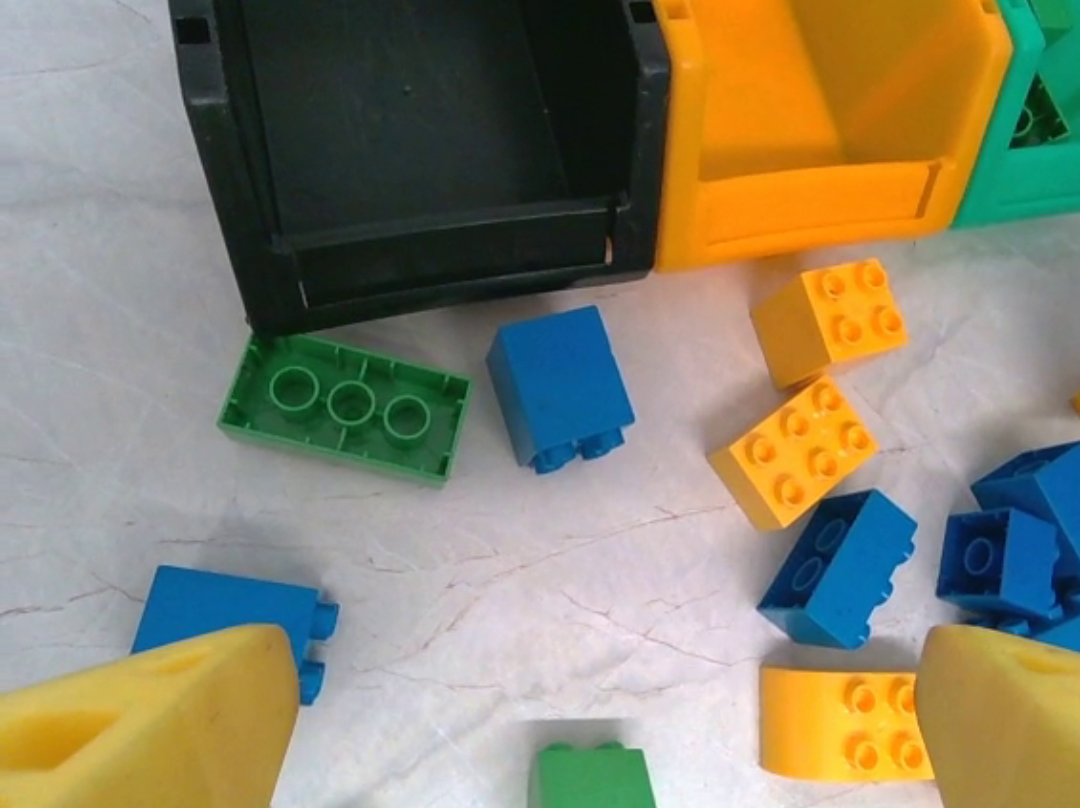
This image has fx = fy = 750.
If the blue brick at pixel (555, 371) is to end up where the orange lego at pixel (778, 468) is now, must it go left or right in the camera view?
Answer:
Right
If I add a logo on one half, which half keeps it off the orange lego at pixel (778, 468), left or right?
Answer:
Left
